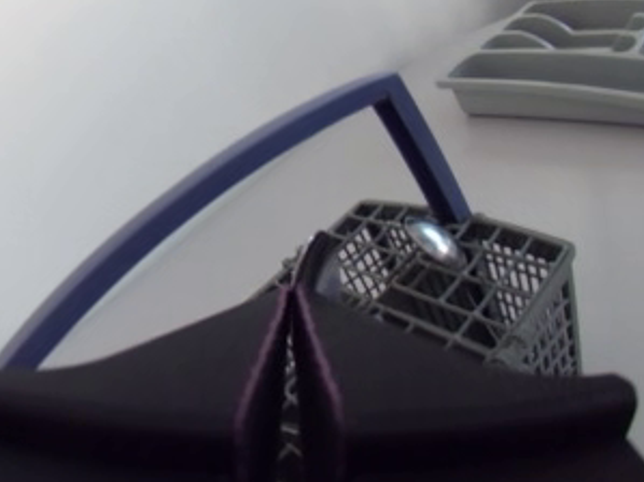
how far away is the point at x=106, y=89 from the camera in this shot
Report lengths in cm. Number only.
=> 59
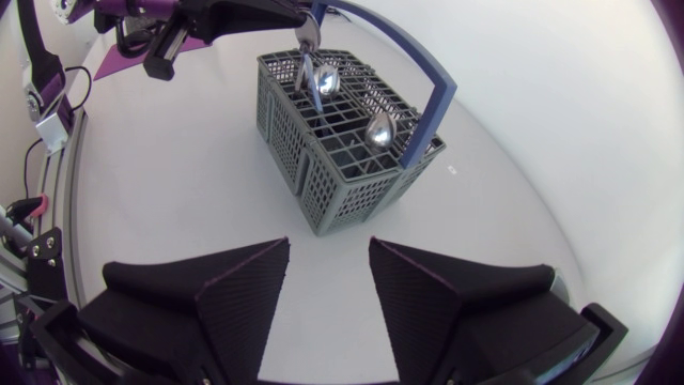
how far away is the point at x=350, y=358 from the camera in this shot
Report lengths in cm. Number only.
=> 21
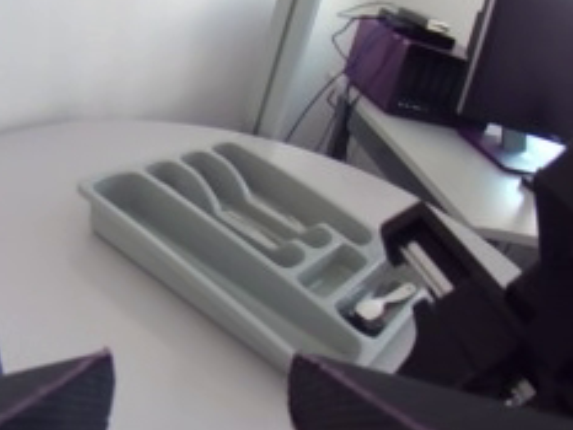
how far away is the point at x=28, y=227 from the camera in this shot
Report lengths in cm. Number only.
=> 58
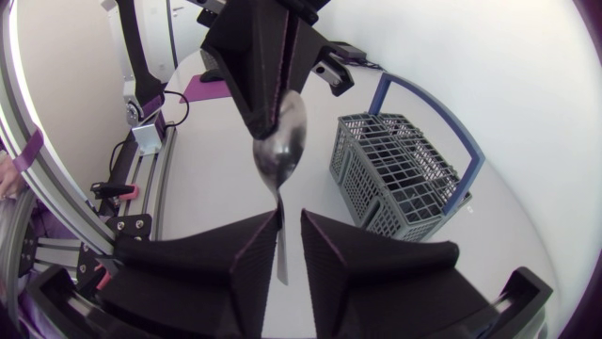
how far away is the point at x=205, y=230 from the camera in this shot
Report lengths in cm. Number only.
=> 31
